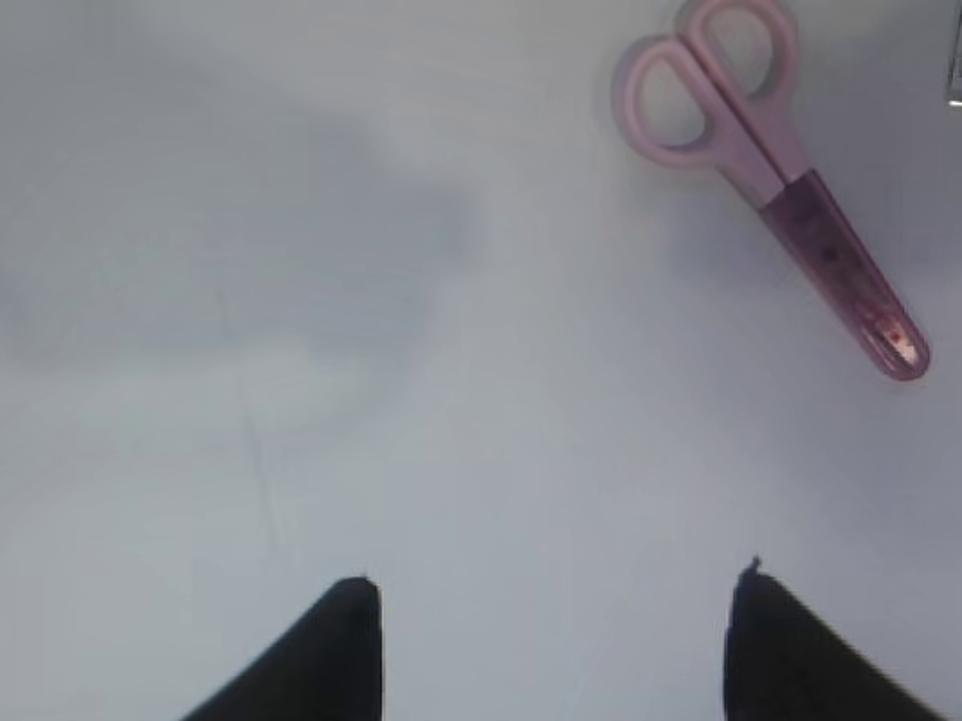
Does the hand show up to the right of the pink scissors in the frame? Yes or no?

no

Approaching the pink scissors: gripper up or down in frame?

up

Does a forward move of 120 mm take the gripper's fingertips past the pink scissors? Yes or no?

no

